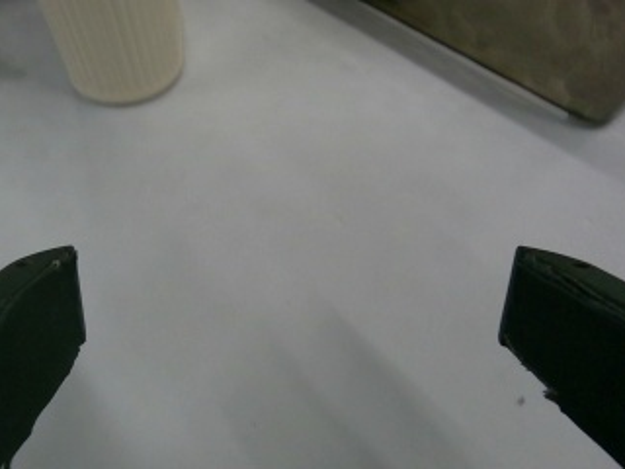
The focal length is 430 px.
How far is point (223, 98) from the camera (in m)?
0.201
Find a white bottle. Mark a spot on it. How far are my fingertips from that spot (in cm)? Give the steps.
Where the fingertips would meet: at (286, 258), depth ~ 11.2 cm
White bottle: at (118, 36), depth ~ 17.4 cm
Ahead = object depth - fingertip depth = 17.4 - 11.2 = 6.2 cm
Right of the fingertips ~ -6.4 cm
Down from the fingertips ~ -8.8 cm
Straight-line distance = sqrt(ahead**2 + right**2 + down**2) = sqrt(6.2**2 + (-6.4)**2 + (-8.8)**2) = 12.5 cm
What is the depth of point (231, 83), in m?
0.207
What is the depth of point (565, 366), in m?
0.069
